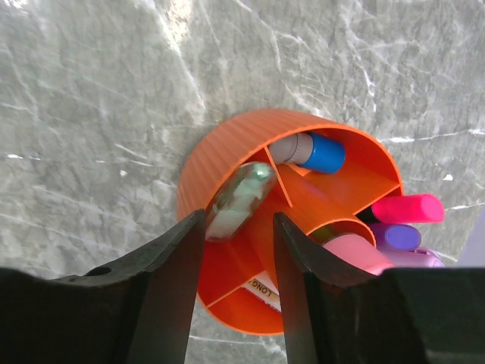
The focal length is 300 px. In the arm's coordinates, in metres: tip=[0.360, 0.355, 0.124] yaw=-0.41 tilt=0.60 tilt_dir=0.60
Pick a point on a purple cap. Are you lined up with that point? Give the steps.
Purple cap: at (399, 236)
Where the gripper would land, going straight down: (228, 203)
Error right in the image ≈ 0.094 m
Error up in the image ≈ -0.023 m
Image right, in the arm's axes = (cos(yaw), sin(yaw)) = (cos(-0.41), sin(-0.41)) = (0.917, -0.399)
Image up, in the arm's axes = (-sin(yaw), cos(yaw)) = (0.399, 0.917)
Move = error right * image right + error up * image up = 0.094 * (0.917, -0.399) + (-0.023) * (0.399, 0.917) = (0.077, -0.059) m
New position = tip + move = (0.360, 0.355) + (0.077, -0.059) = (0.437, 0.296) m
Distance to move = sqrt(0.077^2 + (-0.059)^2) = 0.097 m
Lined up (within 0.02 m)? 0.097 >= 0.02, so no
